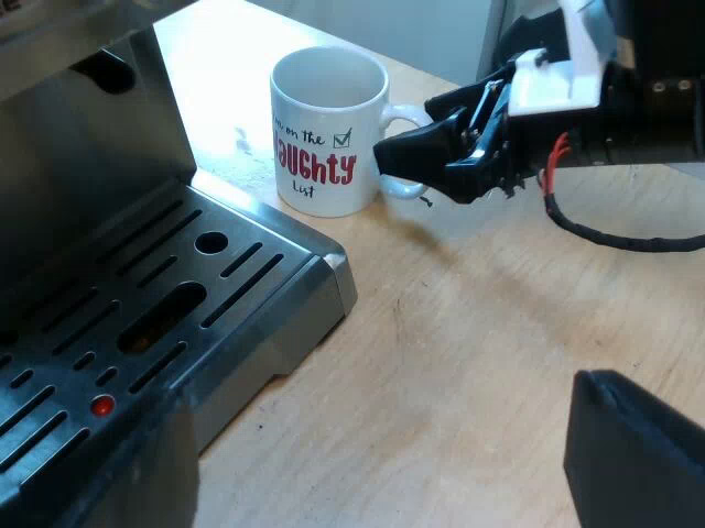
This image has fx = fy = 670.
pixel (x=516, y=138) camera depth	0.380 m
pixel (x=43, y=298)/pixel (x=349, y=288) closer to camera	pixel (x=43, y=298)
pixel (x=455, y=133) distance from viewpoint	0.395 m
